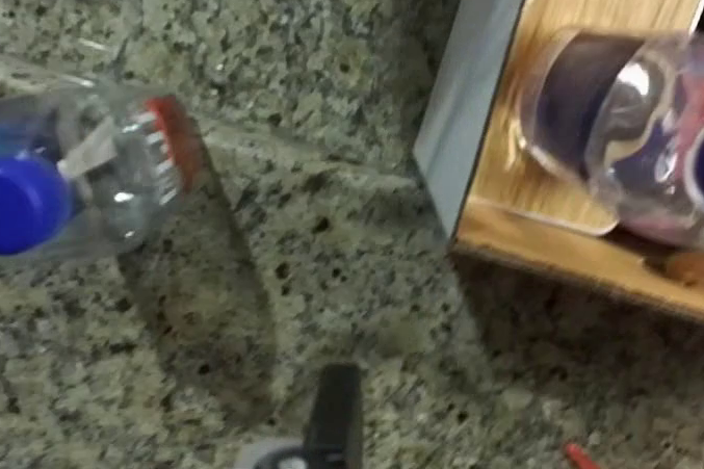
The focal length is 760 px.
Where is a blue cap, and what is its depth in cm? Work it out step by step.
Location: (6, 203)
Endpoints: (6, 158), (6, 254)
Apparent size = 254 - 158 = 96 px
True size ≈ 2.9 cm
Depth = focal length * true size / apparent size = 760 * 2.9 / 96 = 23.0 cm
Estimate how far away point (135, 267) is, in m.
0.419
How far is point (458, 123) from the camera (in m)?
0.343
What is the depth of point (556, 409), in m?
0.479
